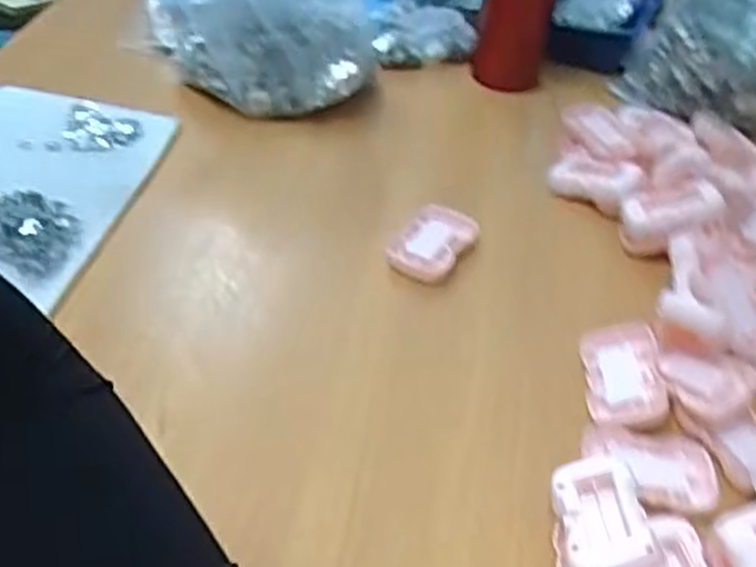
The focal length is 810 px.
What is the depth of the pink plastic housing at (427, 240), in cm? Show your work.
Endpoints: (460, 212), (405, 276)
Physical size ≈ 7.4 cm
Apparent size = √((460 - 405)² + (276 - 212)²) = 84 px
Depth = focal length · physical size / apparent size = 810 · 7.4 / 84 = 71.4 cm
